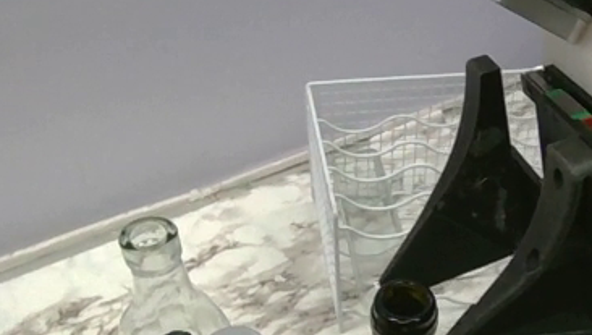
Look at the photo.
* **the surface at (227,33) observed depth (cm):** 76.3
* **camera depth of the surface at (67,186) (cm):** 76.5
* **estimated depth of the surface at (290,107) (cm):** 85.2
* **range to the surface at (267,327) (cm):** 65.9
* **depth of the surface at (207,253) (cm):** 74.8
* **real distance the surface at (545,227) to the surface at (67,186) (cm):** 61.5
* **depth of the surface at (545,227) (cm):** 23.6
